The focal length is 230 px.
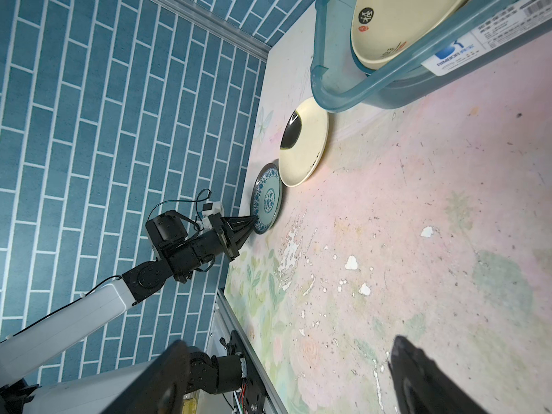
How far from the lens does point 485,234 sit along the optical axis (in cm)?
18.0

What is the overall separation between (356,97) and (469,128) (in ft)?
0.337

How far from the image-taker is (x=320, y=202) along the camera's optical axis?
14.72 inches

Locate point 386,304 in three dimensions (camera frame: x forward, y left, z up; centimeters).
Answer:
(24.4, -11.9, -9.8)

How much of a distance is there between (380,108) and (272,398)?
1.521 ft

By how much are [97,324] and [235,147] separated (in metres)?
0.540

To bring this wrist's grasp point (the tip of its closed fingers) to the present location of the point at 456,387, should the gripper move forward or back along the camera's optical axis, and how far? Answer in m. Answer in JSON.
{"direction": "back", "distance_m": 0.029}

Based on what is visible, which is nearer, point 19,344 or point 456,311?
point 456,311

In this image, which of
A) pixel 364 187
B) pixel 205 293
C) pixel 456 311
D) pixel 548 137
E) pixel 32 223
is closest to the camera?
pixel 548 137

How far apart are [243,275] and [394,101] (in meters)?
0.499

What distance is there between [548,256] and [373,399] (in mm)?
200

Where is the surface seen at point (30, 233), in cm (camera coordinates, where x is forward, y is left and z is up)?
(56.7, 58.2, -5.8)

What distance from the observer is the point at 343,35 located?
30.2cm

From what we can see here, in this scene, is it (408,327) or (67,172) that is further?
(67,172)

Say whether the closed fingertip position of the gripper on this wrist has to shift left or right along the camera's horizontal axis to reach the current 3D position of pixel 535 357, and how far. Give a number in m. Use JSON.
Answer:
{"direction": "right", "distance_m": 0.168}

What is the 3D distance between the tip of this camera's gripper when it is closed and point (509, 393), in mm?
182

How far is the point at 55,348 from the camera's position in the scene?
355 mm

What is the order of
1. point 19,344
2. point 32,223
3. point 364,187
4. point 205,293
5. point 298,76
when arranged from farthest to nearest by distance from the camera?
point 205,293 → point 32,223 → point 298,76 → point 19,344 → point 364,187

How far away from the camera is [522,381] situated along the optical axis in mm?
148

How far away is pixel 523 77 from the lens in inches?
6.96

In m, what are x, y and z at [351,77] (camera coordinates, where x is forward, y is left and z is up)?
(0.282, -0.091, 0.145)

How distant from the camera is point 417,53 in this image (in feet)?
0.576

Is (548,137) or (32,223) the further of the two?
(32,223)

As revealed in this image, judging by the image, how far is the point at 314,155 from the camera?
399 millimetres

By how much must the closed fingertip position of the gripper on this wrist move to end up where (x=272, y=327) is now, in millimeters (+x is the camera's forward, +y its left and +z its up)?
(345, 9, -162)

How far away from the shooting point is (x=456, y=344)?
0.184m

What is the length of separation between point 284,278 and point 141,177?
487 millimetres
